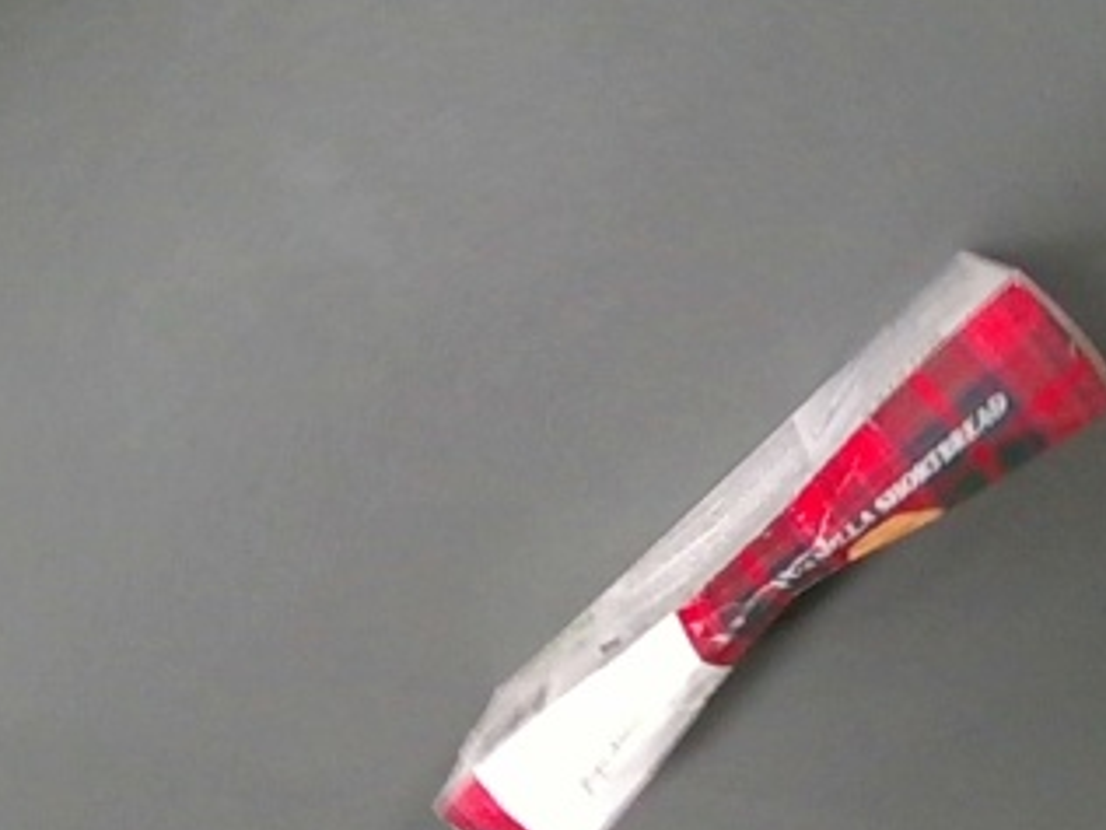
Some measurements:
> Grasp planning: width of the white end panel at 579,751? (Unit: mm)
about 33 mm
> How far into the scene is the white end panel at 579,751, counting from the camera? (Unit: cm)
about 35.8 cm
